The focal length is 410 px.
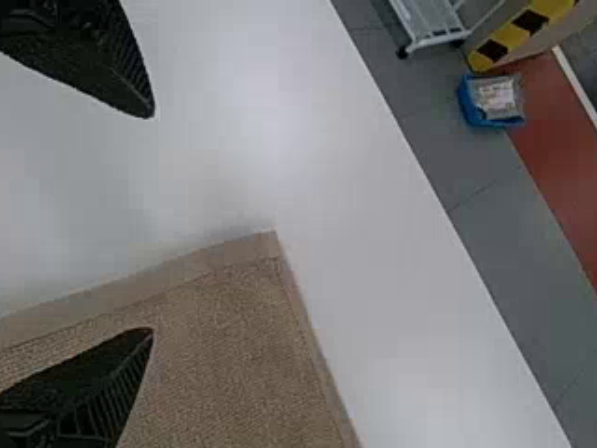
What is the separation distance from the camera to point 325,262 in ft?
0.95

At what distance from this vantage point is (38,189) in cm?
22.6

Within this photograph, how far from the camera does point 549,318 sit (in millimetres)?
1589

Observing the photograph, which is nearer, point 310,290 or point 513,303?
point 310,290

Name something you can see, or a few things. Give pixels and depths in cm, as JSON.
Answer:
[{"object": "towel", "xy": [237, 372], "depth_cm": 23.8}]

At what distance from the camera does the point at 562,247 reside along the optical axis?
177.1 cm

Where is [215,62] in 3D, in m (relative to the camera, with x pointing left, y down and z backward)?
(0.061, -0.119, -0.299)

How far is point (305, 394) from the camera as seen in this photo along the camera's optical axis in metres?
0.25

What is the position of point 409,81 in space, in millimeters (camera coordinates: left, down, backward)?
(-464, -595, -1657)

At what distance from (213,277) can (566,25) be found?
2257 millimetres

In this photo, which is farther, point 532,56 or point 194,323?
point 532,56

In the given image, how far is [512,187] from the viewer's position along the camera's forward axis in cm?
174.0

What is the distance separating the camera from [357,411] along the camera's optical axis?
26.6 centimetres

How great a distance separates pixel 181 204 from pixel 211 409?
12.3cm

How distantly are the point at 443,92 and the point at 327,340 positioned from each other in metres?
1.71

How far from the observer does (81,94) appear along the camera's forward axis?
0.25 m

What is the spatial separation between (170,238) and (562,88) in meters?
2.67

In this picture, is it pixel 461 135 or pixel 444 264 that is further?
pixel 461 135
